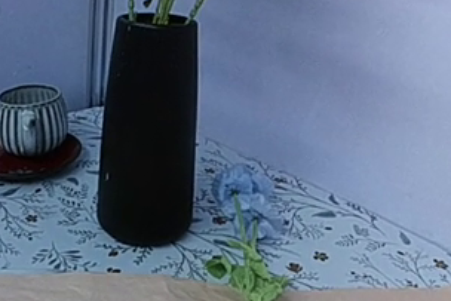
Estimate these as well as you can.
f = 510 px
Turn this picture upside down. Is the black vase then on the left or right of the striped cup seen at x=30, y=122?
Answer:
left
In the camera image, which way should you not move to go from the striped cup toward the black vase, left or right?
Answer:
left
